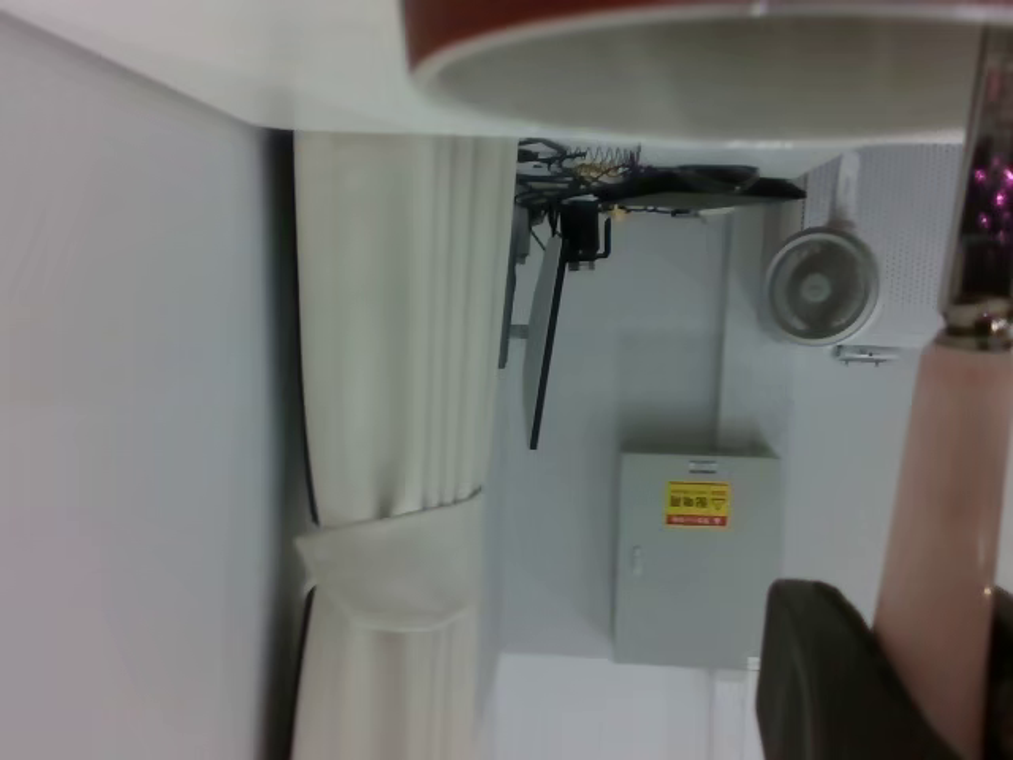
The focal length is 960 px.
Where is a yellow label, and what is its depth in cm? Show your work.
Position in the image: (697, 502)
Edge pixels: (667, 503), (728, 505)
Size in the image = √((728 − 667)² + (505 − 503)²) = 61 px
Real size ≈ 26.9 cm
Depth = focal length × real size ÷ size in the image = 960 × 26.9 ÷ 61 = 423.3 cm
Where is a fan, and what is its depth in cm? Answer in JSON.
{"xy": [819, 288], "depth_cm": 281.2}
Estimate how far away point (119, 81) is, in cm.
58.3
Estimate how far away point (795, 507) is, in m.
4.161
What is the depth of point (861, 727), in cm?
8.9
